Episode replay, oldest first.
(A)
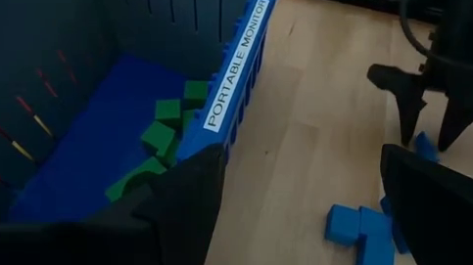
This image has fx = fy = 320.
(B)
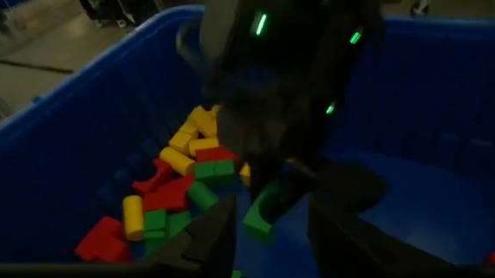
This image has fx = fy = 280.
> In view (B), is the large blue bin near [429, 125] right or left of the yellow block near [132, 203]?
right
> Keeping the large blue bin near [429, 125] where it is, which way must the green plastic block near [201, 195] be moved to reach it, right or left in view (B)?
right
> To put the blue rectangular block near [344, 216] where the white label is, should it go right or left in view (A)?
left
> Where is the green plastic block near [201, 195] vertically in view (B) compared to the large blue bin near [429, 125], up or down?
down
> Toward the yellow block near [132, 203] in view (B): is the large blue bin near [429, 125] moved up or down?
down
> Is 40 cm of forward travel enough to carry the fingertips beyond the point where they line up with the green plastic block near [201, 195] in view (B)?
yes
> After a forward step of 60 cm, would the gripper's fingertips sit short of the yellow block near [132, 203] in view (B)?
no
